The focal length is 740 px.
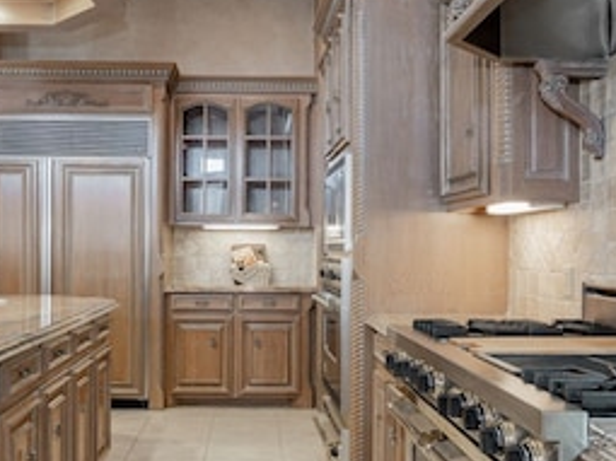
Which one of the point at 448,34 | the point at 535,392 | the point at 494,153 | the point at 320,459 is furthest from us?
the point at 320,459

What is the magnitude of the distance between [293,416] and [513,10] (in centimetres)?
356

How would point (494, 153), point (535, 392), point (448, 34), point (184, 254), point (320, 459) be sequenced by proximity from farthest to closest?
point (184, 254), point (320, 459), point (494, 153), point (448, 34), point (535, 392)

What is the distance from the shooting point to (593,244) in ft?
8.82

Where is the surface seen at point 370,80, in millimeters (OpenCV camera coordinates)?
(280, -694, 3494)

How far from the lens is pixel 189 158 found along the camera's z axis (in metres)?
5.76

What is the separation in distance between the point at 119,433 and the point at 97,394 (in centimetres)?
118

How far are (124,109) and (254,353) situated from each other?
6.70ft

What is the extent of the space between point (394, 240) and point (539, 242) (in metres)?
0.64

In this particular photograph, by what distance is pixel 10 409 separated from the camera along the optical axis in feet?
7.61

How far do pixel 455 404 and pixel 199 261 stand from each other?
4.28 m

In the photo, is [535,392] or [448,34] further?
[448,34]

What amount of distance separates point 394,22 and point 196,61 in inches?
103

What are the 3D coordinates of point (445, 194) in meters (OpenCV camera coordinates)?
(0.61, -0.16, 3.41)

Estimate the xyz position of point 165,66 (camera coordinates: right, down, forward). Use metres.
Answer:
(-1.04, -1.18, 5.29)

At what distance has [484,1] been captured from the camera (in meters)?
1.97

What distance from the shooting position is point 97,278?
5335mm

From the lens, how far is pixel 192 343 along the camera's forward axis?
5473 mm

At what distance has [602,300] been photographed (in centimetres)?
254

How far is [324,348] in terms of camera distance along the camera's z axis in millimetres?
4340

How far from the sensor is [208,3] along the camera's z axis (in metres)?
5.80

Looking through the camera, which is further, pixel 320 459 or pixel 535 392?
pixel 320 459

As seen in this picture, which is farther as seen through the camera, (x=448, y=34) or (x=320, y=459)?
(x=320, y=459)
